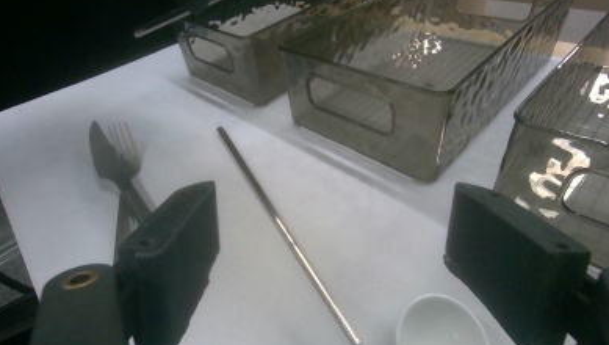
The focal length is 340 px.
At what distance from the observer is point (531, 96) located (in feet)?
0.619

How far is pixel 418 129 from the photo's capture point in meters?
0.229

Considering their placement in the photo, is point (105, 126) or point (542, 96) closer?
point (542, 96)

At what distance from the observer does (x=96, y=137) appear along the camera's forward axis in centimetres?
32.7

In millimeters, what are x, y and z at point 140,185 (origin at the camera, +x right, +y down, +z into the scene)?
(-142, 12, 293)

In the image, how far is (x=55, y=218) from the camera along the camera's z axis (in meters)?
0.275

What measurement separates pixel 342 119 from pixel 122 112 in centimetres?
27.1

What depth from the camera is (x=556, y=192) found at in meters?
0.182

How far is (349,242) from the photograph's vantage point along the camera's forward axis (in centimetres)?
22.4

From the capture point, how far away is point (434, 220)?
0.230 meters

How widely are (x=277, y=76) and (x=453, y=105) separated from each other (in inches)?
7.84

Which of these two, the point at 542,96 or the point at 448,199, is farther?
the point at 448,199

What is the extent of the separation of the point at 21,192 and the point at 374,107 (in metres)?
0.324

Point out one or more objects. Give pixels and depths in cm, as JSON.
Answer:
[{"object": "white spoon", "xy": [440, 336], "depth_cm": 16.2}]

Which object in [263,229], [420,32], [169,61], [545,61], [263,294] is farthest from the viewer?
[169,61]

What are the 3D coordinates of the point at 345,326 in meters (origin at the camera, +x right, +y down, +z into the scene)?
(0.022, 0.084, 0.183)

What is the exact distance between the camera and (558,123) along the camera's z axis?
0.283 m

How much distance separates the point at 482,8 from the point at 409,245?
1.081 ft
